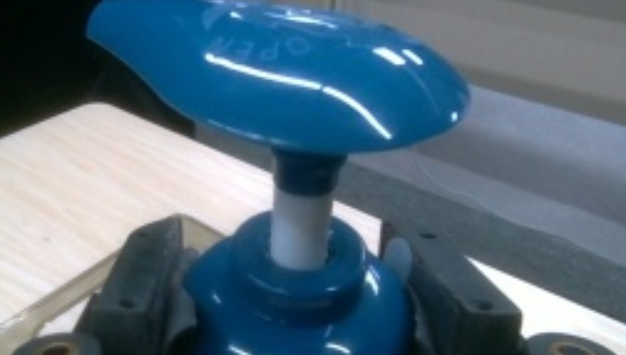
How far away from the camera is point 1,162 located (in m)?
0.517

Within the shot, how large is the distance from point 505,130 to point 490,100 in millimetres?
266

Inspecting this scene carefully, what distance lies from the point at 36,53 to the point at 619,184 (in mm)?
1832

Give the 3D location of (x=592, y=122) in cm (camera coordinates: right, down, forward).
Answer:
(108.2, -20.7, 233.1)

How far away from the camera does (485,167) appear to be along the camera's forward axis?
1970 millimetres

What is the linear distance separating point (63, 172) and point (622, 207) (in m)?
1.788

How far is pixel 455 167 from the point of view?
1.953 metres

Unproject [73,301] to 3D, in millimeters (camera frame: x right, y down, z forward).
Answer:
(-133, 69, 281)

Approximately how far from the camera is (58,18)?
125.0 cm

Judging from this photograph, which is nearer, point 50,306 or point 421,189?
point 50,306

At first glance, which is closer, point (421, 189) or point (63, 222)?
point (63, 222)

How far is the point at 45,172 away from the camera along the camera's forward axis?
507 millimetres

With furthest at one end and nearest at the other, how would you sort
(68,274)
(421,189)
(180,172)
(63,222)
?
(421,189), (180,172), (63,222), (68,274)

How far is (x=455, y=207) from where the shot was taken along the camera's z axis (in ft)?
5.793

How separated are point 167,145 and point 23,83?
837 millimetres

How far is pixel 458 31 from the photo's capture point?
164.6 cm

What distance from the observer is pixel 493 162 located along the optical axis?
2006 millimetres

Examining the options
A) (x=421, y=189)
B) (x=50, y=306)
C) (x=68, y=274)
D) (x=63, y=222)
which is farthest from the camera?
(x=421, y=189)

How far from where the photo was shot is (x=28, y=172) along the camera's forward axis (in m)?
0.504

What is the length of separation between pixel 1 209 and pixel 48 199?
42 mm

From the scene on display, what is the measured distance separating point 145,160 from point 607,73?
133.1cm

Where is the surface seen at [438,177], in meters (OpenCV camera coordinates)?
(0.409, 0.004, 1.893)

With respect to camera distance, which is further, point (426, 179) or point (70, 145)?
point (426, 179)
